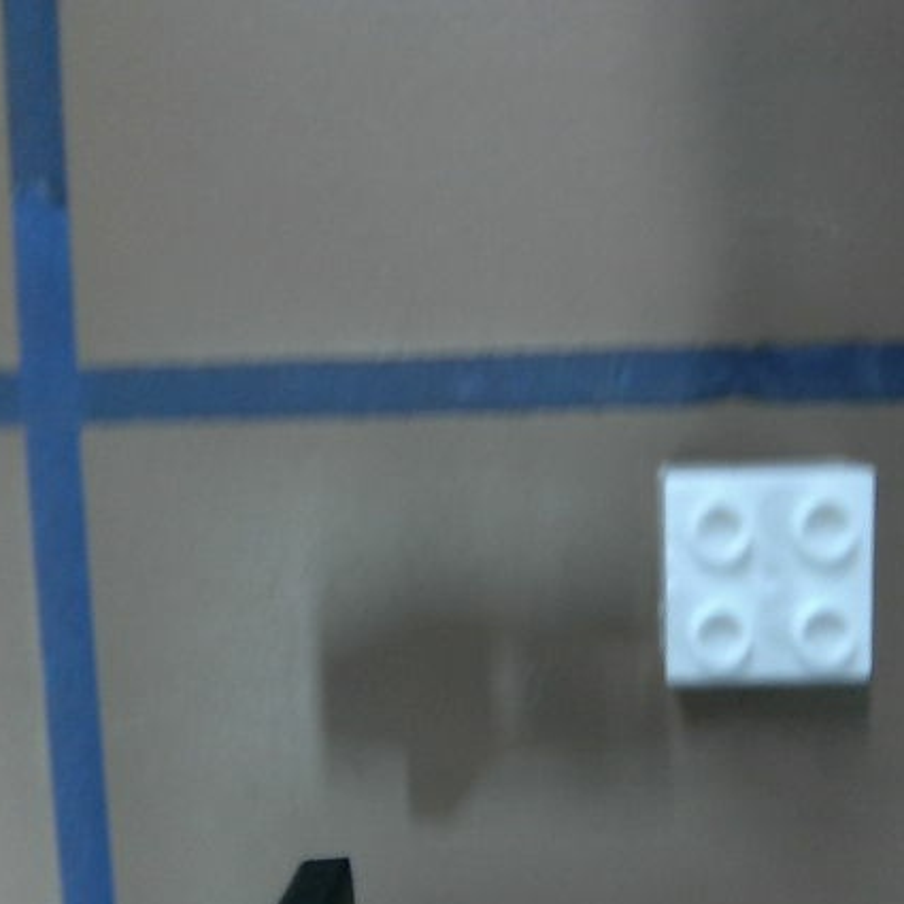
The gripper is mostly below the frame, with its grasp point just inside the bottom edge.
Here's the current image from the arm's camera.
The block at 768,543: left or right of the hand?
Right.
